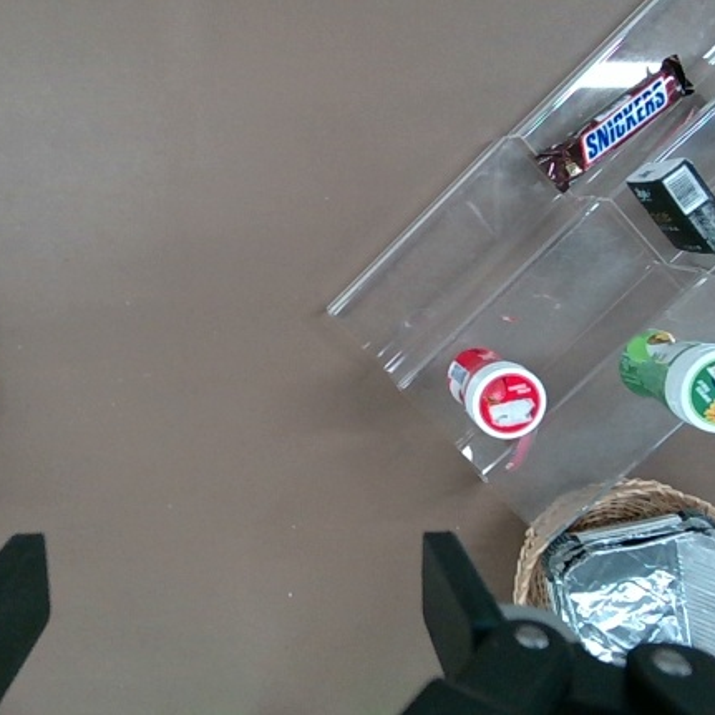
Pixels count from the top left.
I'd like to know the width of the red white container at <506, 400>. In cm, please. 5 cm
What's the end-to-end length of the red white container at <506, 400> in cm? 7 cm
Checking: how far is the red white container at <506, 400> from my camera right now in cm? 42 cm
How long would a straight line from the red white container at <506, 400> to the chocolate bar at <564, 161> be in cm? 23 cm
